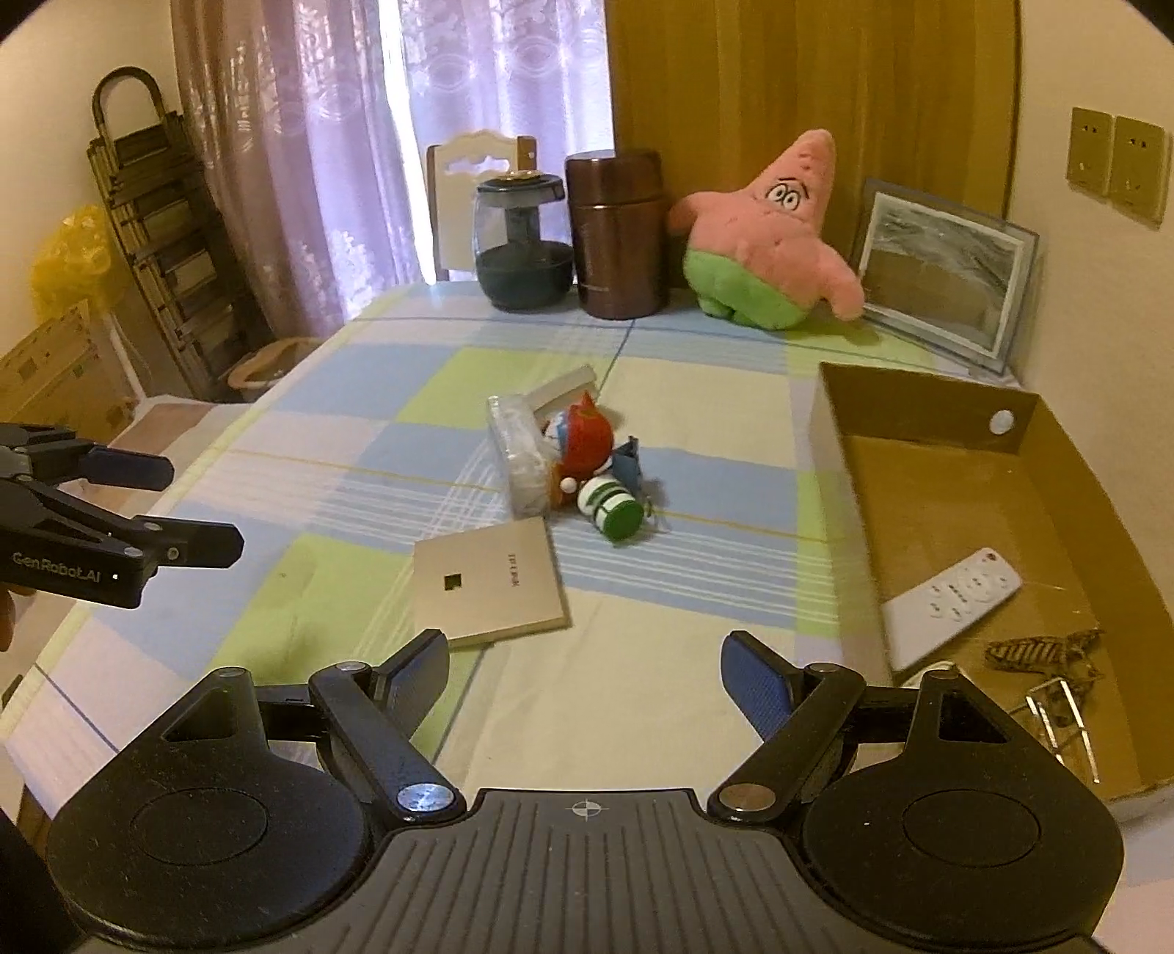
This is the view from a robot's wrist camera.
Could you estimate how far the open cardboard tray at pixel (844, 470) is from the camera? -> Around 28.5 centimetres.
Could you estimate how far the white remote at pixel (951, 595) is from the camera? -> Around 26.6 centimetres.
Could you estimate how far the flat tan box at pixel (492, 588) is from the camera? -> Around 31.9 centimetres.
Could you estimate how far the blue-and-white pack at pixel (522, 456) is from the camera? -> Around 34.5 centimetres.
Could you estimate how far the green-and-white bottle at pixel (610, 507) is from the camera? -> Around 33.6 centimetres.
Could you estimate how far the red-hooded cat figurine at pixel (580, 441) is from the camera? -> Around 34.3 centimetres.
